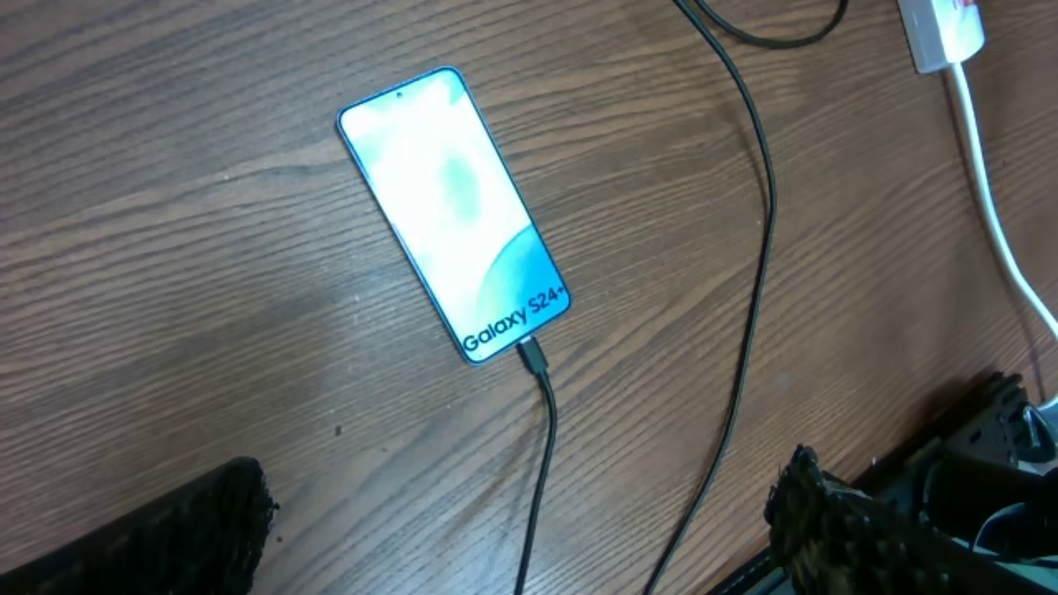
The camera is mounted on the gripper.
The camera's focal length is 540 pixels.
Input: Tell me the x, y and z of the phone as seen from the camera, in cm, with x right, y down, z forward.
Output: (-6.4, -9.2, 29.4)
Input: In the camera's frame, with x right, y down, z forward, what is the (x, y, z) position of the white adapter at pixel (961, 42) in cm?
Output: (35.4, -21.1, 43.7)
